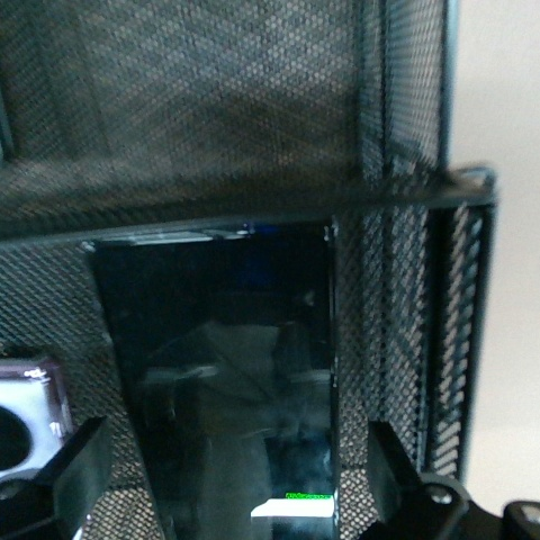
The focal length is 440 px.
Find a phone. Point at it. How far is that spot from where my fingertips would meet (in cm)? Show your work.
Where the fingertips would meet: at (243, 430), depth ≈ 16.4 cm
Phone: at (219, 314), depth ≈ 15.5 cm
Forward = object depth - fingertip depth = 15.5 - 16.4 = -0.9 cm
Right of the fingertips ≈ -0.8 cm
Down from the fingertips ≈ -4.5 cm
Straight-line distance = √(forward² + right² + down²) = √((-0.9)² + (-0.8)² + (-4.5)²) = 4.7 cm
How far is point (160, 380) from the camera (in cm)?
16.6
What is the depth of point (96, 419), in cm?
14.5
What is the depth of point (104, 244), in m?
0.14
